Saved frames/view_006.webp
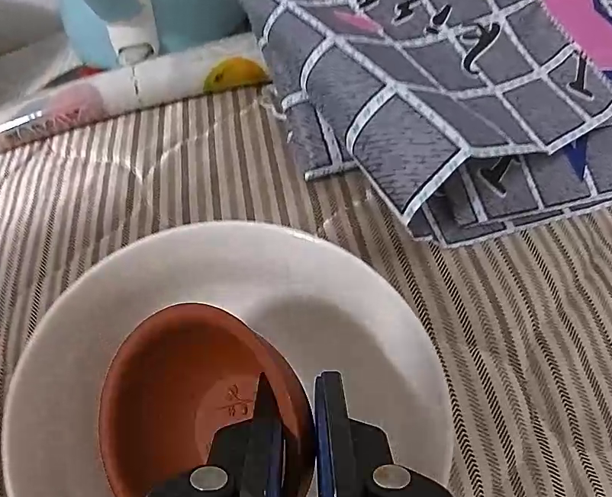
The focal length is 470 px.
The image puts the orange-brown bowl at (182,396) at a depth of 5.0 inches.
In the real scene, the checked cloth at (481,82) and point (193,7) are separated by 7.5 inches, point to point.
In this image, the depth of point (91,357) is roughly 5.2 inches.
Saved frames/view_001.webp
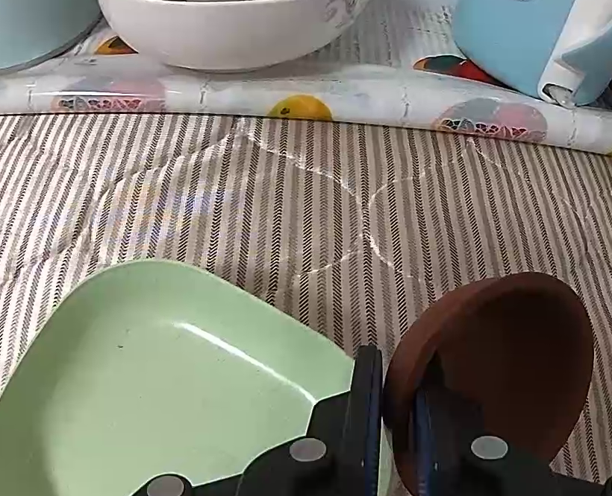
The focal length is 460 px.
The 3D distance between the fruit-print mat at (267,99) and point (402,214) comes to 4.1 inches.
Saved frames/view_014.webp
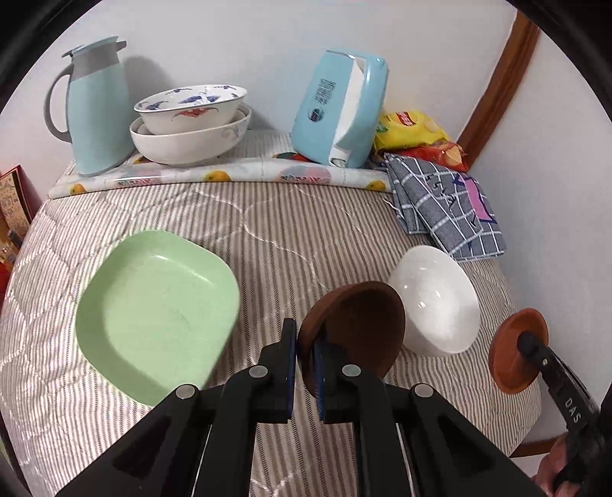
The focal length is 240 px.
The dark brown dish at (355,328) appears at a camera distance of 5.2 inches.
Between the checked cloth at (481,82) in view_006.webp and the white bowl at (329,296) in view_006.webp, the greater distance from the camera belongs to the checked cloth.
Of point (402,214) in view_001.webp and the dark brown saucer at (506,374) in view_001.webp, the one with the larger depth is point (402,214) in view_001.webp.
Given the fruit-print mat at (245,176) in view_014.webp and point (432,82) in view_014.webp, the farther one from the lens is point (432,82) in view_014.webp.
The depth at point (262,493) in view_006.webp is 2.9 inches.
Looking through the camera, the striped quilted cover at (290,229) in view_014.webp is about 11.1 inches away.
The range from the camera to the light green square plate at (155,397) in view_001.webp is 6.8 inches.
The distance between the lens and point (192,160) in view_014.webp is 10.7 inches.
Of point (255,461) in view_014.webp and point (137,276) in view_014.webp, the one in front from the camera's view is point (255,461) in view_014.webp.
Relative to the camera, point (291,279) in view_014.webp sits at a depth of 9.7 inches.
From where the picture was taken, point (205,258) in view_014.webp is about 7.6 inches away.
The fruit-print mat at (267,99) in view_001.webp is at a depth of 10.3 inches.
